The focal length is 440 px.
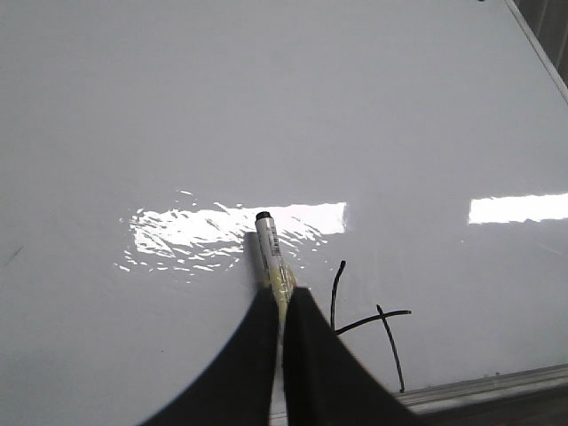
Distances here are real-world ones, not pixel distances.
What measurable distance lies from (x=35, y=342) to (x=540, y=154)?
0.57 meters

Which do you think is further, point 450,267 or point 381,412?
point 450,267

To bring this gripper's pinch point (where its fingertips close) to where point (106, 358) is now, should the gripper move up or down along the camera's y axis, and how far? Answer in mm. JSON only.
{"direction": "down", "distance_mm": 77}

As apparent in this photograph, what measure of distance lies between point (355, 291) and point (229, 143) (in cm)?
17.7

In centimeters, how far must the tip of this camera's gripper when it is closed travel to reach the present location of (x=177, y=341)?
22.5

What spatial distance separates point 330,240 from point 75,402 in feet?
0.75

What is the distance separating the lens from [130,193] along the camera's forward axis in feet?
1.17

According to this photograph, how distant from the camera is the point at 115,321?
309 mm

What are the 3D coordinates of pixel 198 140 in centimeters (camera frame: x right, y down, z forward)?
(-7.9, -5.0, 40.1)

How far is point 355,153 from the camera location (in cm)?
45.8

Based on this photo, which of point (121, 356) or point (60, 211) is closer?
point (121, 356)

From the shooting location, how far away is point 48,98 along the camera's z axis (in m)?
0.37

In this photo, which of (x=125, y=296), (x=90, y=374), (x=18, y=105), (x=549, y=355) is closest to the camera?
(x=90, y=374)

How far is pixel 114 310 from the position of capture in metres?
0.31

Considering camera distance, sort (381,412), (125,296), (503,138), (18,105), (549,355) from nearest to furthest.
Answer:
(381,412), (125,296), (18,105), (549,355), (503,138)

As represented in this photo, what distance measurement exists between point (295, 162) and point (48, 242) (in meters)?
0.22

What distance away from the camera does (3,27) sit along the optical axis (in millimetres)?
392

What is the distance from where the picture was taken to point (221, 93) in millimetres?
437

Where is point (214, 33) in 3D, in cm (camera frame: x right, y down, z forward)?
(-7.6, -17.5, 47.4)

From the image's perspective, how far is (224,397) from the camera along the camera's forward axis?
0.219 ft

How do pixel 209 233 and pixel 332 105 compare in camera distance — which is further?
pixel 332 105

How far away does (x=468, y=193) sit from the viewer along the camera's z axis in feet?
1.59

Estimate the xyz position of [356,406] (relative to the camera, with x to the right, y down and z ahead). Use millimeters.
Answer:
(11, 31, 66)

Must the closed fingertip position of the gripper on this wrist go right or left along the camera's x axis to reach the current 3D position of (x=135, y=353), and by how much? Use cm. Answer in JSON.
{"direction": "left", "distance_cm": 10.2}

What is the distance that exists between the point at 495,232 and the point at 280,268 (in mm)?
261

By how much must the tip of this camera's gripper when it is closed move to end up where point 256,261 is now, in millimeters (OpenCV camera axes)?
(-23, 22, 248)

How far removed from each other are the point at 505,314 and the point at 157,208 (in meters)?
0.34
